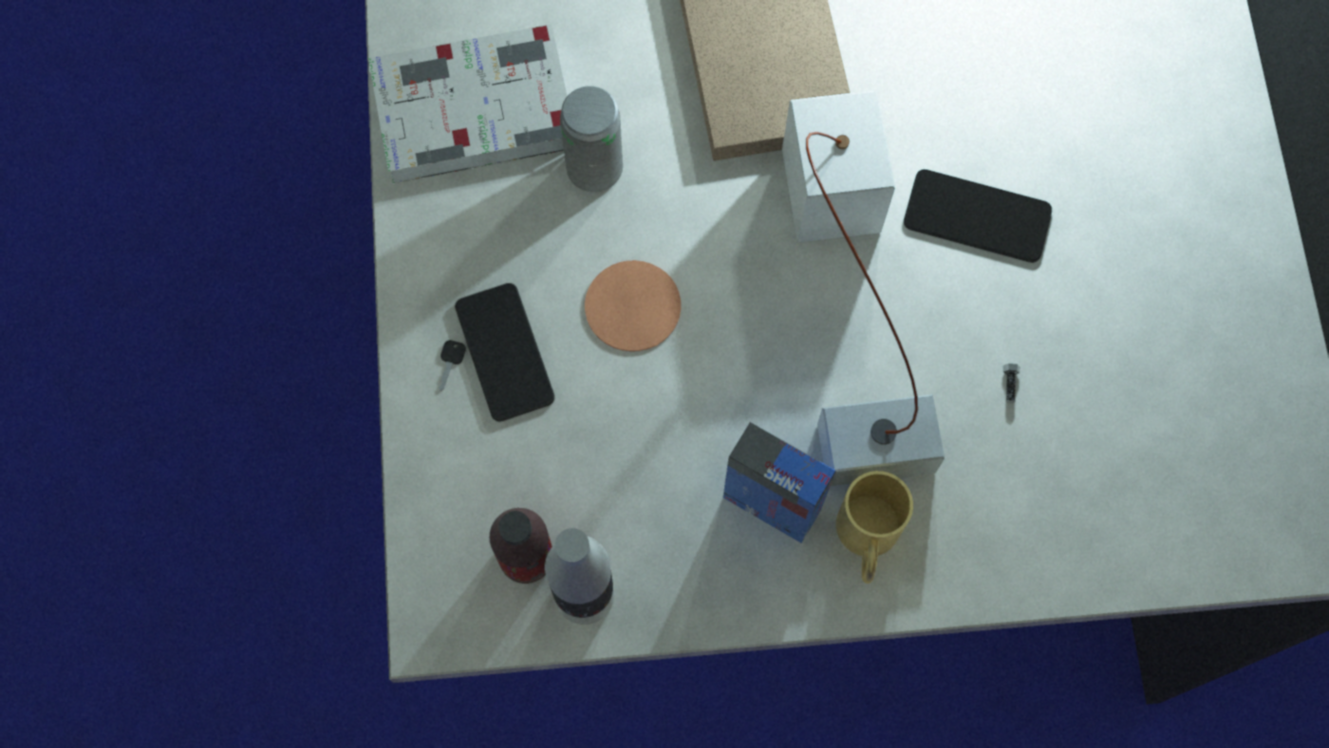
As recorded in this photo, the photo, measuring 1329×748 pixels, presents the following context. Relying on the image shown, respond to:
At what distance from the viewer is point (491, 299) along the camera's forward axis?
1721 millimetres

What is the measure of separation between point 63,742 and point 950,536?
1458 mm

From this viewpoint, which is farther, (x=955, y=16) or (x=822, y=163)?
(x=955, y=16)

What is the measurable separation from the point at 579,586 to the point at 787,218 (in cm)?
50.5

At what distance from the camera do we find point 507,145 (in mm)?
1752

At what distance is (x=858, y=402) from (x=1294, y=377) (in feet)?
1.499

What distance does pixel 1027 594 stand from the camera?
5.349ft

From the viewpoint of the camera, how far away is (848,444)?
5.304ft

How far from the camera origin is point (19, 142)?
2.725m

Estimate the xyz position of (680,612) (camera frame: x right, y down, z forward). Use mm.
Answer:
(16, 238, 1625)

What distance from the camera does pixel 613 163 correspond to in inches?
67.65

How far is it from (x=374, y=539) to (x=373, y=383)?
0.254 meters

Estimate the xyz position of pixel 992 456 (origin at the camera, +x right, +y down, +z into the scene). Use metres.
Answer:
(0.337, 0.084, 1.676)

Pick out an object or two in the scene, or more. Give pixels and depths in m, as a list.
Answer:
- bottle [580,577]: 1.461 m

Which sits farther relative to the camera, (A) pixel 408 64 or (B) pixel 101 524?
(B) pixel 101 524

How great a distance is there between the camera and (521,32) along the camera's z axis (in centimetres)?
179.6

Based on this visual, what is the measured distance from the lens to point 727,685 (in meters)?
2.441

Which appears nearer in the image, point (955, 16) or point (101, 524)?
point (955, 16)
